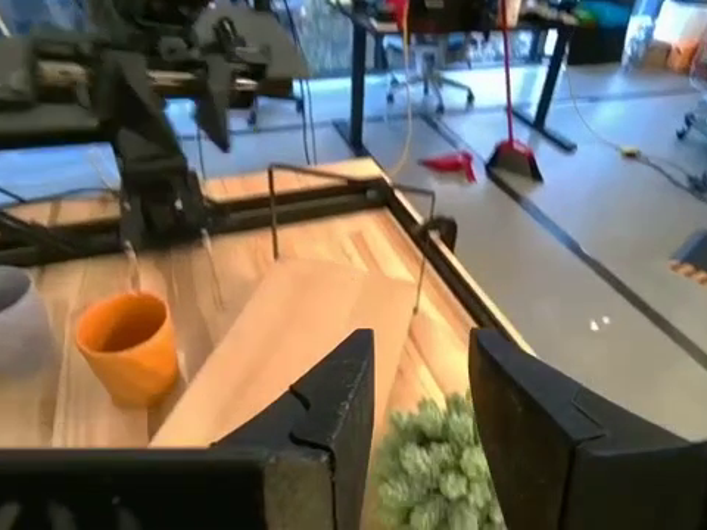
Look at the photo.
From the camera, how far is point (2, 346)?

about 19.9 inches

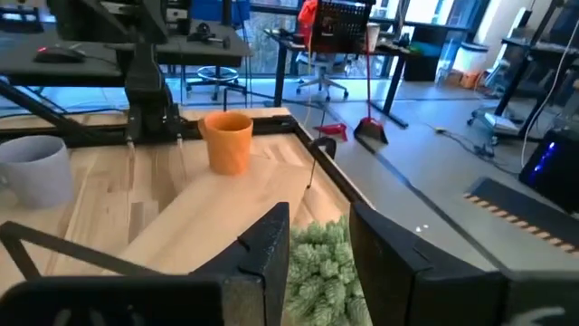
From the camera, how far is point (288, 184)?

about 22.0 inches

